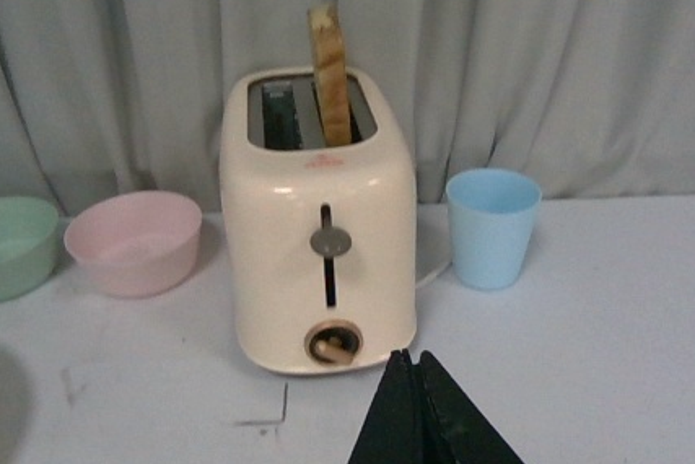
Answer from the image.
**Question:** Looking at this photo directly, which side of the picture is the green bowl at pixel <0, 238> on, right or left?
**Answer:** left

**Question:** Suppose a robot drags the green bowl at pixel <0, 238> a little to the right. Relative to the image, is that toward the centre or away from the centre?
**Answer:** toward the centre

